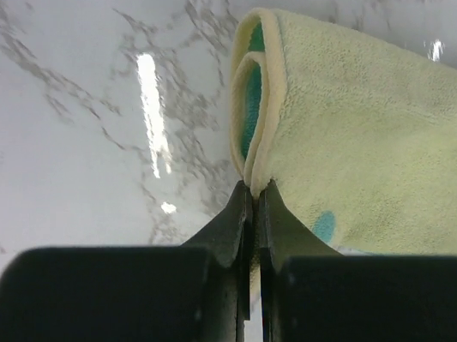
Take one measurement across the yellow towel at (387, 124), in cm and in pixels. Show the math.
True span: about 12.0 cm
Edge pixels: (353, 248), (408, 51)
Span in pixels = sqrt((408 - 353)^2 + (248 - 51)^2) = 205 px
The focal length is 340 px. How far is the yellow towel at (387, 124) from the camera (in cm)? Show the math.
Distance from the camera = focal length * true span / span in pixels = 340 * 12.0 / 205 = 19.9 cm
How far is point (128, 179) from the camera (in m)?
0.206
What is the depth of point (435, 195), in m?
0.207
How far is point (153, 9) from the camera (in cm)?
17.2
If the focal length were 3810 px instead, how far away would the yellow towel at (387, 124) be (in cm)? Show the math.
Distance from the camera = focal length * true span / span in pixels = 3810 * 12.0 / 205 = 223.0 cm
